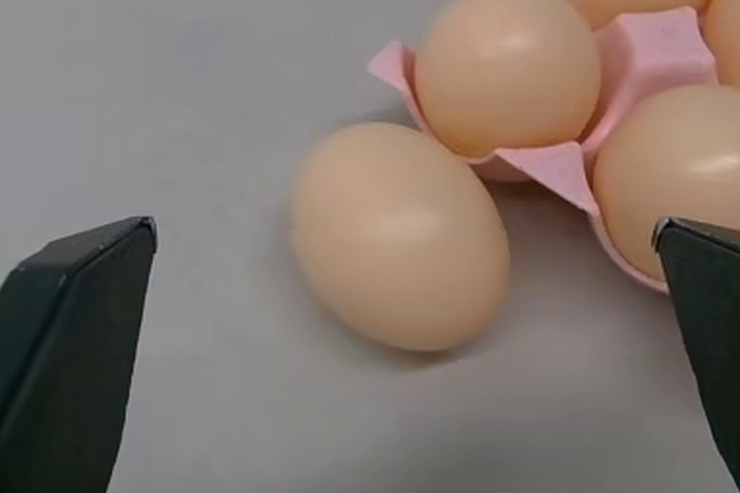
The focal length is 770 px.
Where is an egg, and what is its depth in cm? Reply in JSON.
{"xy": [400, 248], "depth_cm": 13.1}
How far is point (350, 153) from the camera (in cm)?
13.8
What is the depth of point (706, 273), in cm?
9.2
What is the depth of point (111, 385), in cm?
8.3
